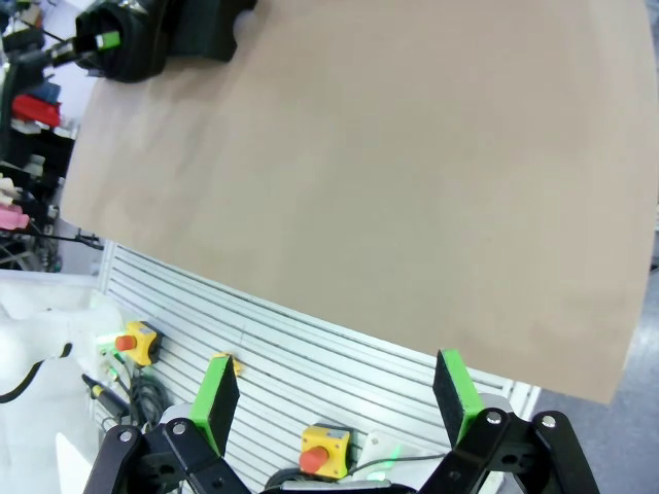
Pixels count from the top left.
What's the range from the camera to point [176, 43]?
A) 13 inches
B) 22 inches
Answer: B
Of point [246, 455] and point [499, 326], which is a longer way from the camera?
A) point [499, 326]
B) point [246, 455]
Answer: B
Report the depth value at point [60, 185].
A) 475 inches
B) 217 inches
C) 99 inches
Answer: C
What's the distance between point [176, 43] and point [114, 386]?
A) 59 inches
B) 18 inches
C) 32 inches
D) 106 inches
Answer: C
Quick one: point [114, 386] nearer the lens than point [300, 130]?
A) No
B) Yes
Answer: A
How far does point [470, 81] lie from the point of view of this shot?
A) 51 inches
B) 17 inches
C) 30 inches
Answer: B
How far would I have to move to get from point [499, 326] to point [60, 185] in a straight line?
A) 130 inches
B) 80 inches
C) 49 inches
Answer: A
